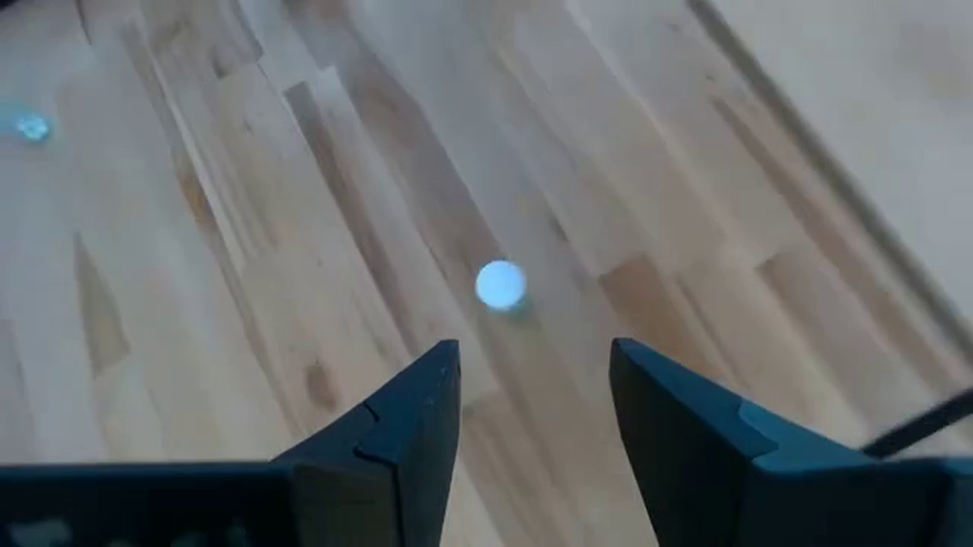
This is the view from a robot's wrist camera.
Q1. Grasp planning: width of the white cap @ (502, 281)?
A1. 1.1 inches

